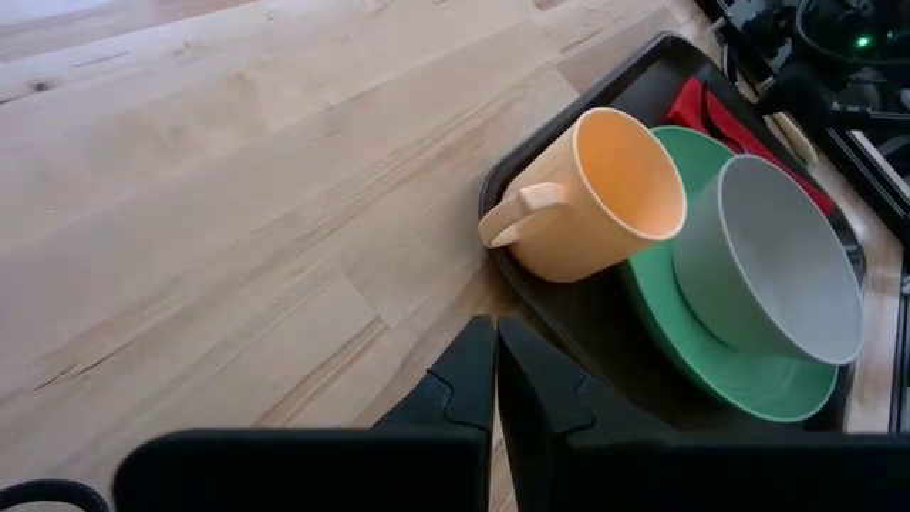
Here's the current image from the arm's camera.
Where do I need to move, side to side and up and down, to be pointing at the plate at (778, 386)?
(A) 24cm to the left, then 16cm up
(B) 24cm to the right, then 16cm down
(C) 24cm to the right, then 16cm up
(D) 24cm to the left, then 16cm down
B
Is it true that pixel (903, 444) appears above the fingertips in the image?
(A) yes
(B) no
B
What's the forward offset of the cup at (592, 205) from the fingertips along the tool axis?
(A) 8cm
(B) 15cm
B
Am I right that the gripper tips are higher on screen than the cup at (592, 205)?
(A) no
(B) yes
A
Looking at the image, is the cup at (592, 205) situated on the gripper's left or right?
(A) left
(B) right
B
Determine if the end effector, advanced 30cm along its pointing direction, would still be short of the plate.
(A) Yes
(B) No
B
